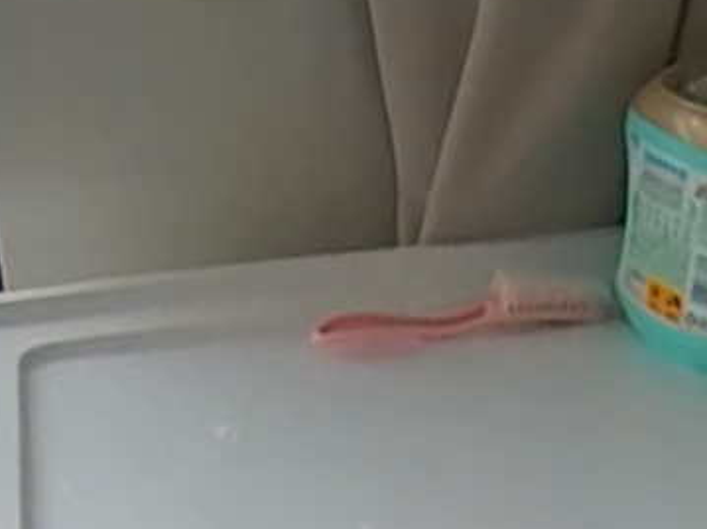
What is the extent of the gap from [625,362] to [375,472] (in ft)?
0.601

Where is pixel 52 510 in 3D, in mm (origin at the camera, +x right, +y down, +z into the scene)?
(-201, 165, 910)

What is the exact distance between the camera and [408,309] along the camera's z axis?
2.911ft

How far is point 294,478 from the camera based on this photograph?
918 mm

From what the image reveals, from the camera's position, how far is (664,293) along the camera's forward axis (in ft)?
2.705

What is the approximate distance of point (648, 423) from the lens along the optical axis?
2.883ft

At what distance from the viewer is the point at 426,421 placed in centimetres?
91.0

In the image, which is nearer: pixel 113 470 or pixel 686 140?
pixel 686 140

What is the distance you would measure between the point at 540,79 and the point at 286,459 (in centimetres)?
30.4

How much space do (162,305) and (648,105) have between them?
0.333m

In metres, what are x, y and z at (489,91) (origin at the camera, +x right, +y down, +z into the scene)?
(0.089, -0.113, 0.887)

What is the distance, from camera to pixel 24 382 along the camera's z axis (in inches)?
33.96

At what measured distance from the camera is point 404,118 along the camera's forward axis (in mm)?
1088

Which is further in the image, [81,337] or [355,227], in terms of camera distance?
[355,227]

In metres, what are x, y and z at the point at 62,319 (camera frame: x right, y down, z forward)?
(-0.186, 0.035, 0.867)

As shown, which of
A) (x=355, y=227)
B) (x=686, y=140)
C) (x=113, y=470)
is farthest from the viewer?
(x=355, y=227)

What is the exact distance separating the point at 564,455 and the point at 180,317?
271 millimetres

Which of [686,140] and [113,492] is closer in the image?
[686,140]

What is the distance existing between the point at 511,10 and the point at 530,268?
17.1 cm

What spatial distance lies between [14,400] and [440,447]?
0.281 meters

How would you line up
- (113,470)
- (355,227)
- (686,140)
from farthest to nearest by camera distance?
(355,227), (113,470), (686,140)

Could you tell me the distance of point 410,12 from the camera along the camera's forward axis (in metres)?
0.987

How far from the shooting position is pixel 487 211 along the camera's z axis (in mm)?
977
